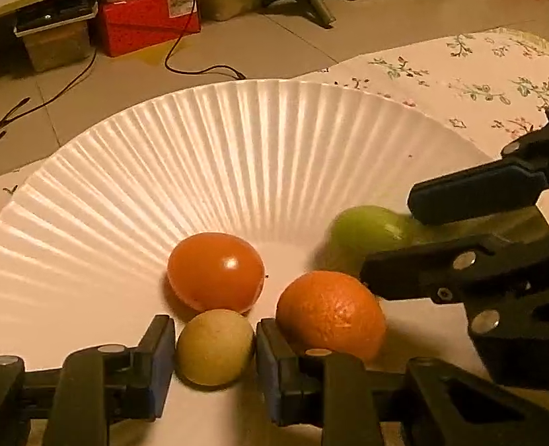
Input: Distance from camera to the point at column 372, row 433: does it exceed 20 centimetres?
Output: no
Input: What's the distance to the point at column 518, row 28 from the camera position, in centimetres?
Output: 125.8 centimetres
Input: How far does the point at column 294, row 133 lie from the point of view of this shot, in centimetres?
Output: 22.2 centimetres
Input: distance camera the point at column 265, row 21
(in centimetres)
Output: 114.3 centimetres
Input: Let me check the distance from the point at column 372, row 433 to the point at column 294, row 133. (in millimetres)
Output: 168 millimetres
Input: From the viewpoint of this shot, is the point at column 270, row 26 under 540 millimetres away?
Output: no
